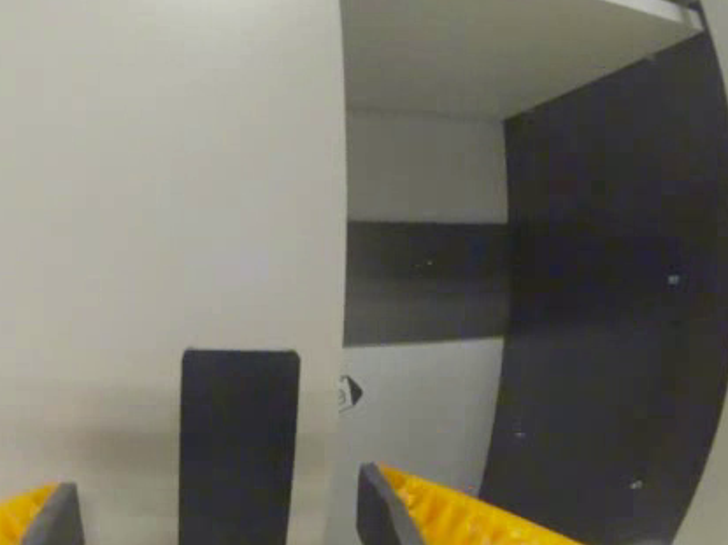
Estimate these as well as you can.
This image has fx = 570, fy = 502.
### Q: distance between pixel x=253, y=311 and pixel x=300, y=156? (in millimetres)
60 millimetres

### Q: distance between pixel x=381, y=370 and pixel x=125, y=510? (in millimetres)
347 millimetres

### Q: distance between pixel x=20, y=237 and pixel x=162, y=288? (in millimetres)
50 millimetres

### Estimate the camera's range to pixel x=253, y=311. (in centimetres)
17.8 centimetres

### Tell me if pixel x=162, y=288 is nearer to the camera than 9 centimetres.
no

